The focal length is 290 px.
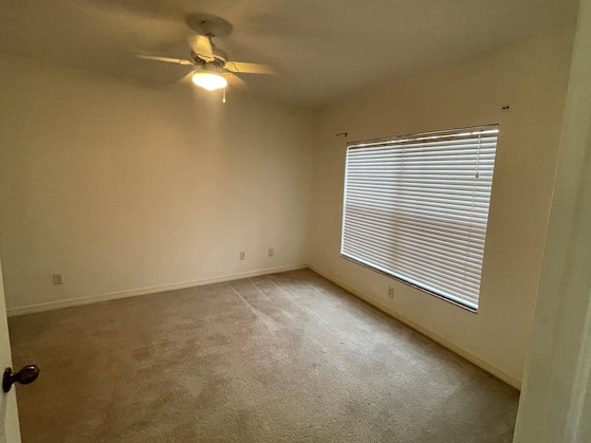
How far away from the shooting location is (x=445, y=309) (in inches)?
101

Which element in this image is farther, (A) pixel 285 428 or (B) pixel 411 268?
(B) pixel 411 268

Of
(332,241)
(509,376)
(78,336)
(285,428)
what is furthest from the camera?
(332,241)

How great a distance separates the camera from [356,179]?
358 cm

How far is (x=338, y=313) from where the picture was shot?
10.3 ft

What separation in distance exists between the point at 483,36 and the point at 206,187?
315 cm

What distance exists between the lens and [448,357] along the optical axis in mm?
2421

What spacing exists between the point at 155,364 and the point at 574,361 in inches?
101

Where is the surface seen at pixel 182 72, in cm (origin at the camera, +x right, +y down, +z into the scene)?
(-114, -152, 296)

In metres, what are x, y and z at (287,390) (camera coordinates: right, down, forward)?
(-0.05, 1.16, 2.04)

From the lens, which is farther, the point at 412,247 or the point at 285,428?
the point at 412,247

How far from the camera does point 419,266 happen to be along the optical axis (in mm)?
2803

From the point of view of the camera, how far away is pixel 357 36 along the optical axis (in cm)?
199

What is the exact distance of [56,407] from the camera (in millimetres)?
1909

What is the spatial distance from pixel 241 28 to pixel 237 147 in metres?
1.93

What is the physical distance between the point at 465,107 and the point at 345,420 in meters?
2.46

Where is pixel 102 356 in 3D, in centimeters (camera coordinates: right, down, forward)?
(-152, 106, 240)

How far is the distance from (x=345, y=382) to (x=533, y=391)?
6.24 feet

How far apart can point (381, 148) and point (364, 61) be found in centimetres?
102

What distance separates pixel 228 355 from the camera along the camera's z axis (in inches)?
95.0

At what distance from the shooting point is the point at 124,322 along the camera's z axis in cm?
291

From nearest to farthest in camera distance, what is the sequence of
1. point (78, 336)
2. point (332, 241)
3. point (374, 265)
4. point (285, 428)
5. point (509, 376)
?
point (285, 428), point (509, 376), point (78, 336), point (374, 265), point (332, 241)

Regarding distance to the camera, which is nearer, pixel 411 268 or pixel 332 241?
pixel 411 268
